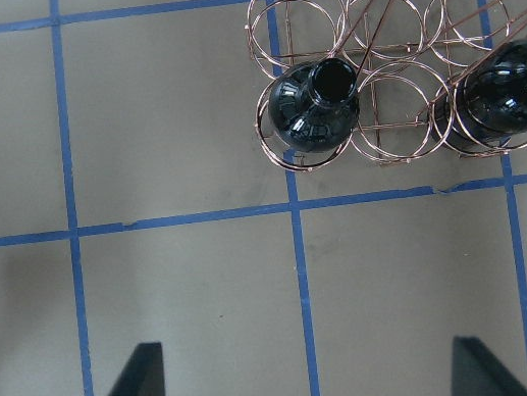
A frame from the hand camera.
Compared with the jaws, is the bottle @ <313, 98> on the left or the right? For the bottle @ <313, 98>, it's right.
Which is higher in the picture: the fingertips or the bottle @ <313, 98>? The bottle @ <313, 98> is higher in the picture.
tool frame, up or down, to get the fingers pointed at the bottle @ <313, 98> It's up in the gripper's frame.
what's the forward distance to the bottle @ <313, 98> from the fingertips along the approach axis 12.7 cm.
